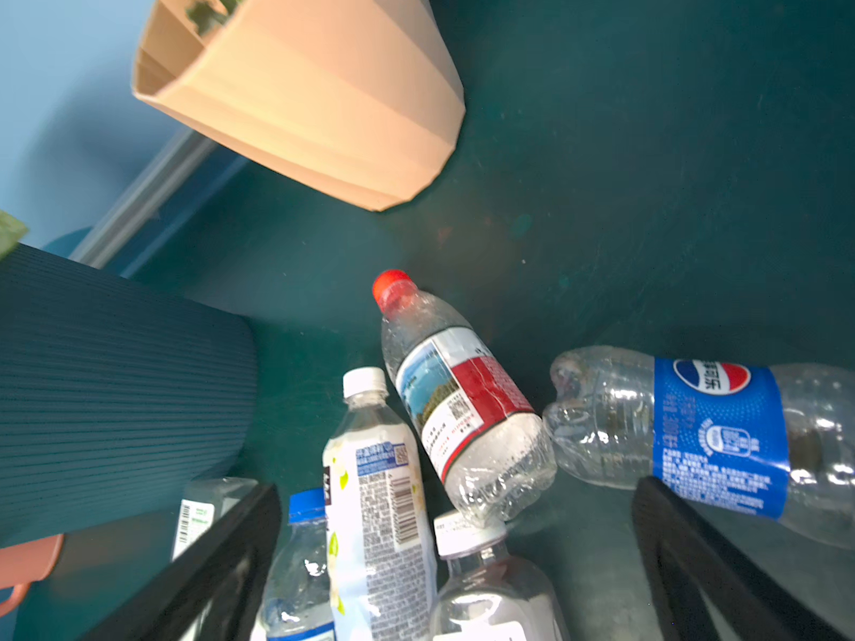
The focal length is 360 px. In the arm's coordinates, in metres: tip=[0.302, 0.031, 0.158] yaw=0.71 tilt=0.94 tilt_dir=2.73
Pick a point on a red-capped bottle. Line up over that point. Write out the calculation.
Red-capped bottle: at (481, 432)
Spot straight below the gripper: (541, 474)
Error right in the picture ≈ -0.023 m
Error up in the picture ≈ 0.017 m
Picture right, in the arm's axes = (cos(yaw), sin(yaw)) = (cos(0.71), sin(0.71)) = (0.758, 0.652)
Picture up, in the arm's axes = (-sin(yaw), cos(yaw)) = (-0.652, 0.758)
Move = error right × picture right + error up × picture up = -0.023 × (0.758, 0.652) + 0.017 × (-0.652, 0.758) = (-0.029, -0.002) m
New position = tip + move = (0.302, 0.031) + (-0.029, -0.002) = (0.273, 0.029) m
Length of the move = √((-0.029)² + (-0.002)²) = 0.029 m
Lined up before the move (within 0.02 m)? 0.029 ≥ 0.02, so no
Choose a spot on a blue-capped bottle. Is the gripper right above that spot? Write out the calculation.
Blue-capped bottle: at (799, 444)
Spot straight below the gripper: (541, 474)
Error right in the picture ≈ 0.094 m
Error up in the picture ≈ 0.013 m
Picture right, in the arm's axes = (cos(yaw), sin(yaw)) = (cos(0.71), sin(0.71)) = (0.758, 0.652)
Picture up, in the arm's axes = (-sin(yaw), cos(yaw)) = (-0.652, 0.758)
Move = error right × picture right + error up × picture up = 0.094 × (0.758, 0.652) + 0.013 × (-0.652, 0.758) = (0.063, 0.071) m
New position = tip + move = (0.302, 0.031) + (0.063, 0.071) = (0.365, 0.102) m
Length of the move = √(0.063² + 0.071²) = 0.095 m
Lined up (within 0.02 m)? 0.095 ≥ 0.02, so no
